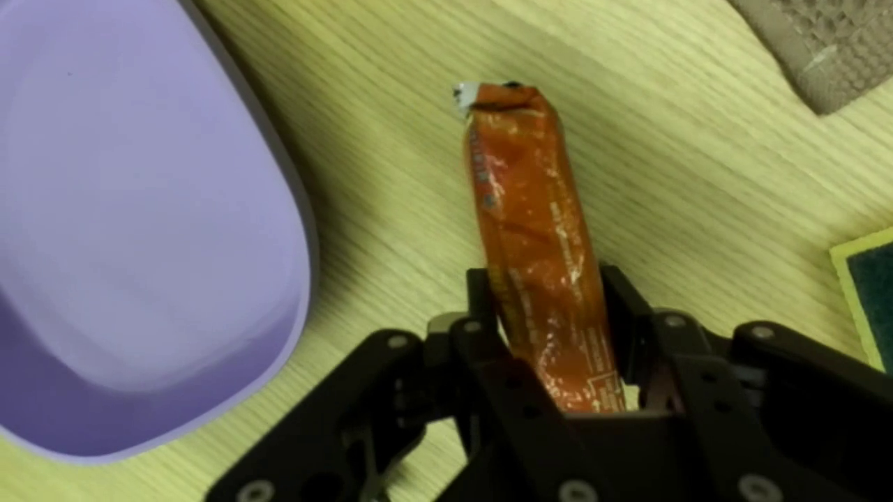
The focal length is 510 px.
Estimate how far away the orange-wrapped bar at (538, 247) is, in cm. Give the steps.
Physical span ≈ 2.9 cm
Endpoints: (485, 258), (589, 237)
Span in pixels = √((589 − 485)² + (258 − 237)²) = 106 px
Distance from the camera = focal length × physical span / span in pixels = 510 × 2.9 / 106 = 14.0 cm
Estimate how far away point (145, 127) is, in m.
0.192
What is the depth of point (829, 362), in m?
0.106
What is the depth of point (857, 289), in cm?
15.2
